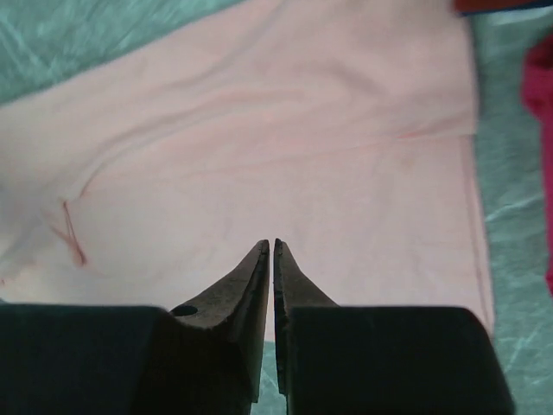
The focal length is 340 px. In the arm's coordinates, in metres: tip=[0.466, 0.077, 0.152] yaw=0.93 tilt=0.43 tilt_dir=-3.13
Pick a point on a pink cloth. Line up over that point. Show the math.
Pink cloth: pixel (308, 123)
Going straight down, the gripper lands at: (325, 141)
Offset right in the picture ≈ -0.015 m
Offset up in the picture ≈ 0.013 m
Picture right, in the arm's axes = (cos(yaw), sin(yaw)) = (cos(0.93), sin(0.93)) = (0.598, 0.802)
Picture up, in the arm's axes = (-sin(yaw), cos(yaw)) = (-0.802, 0.598)
Move = offset right × picture right + offset up × picture up = -0.015 × (0.598, 0.802) + 0.013 × (-0.802, 0.598) = (-0.019, -0.004) m
New position = tip + move = (0.466, 0.077) + (-0.019, -0.004) = (0.447, 0.073) m
Length of the move = √((-0.019)² + (-0.004)²) = 0.019 m
Lined up before moving (within 0.02 m)? 0.019 < 0.02, so yes
